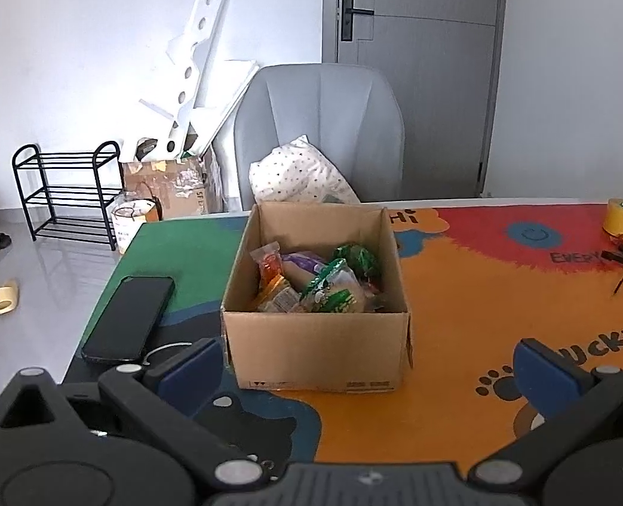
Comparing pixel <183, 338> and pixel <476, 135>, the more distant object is pixel <476, 135>.
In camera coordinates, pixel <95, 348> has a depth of 0.4 metres.
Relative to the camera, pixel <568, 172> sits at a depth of 1.4 metres.
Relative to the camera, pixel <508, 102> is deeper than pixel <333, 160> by 0.6 metres.
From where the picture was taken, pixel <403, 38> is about 1.9 metres away.
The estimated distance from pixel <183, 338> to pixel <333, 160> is 0.9 metres.
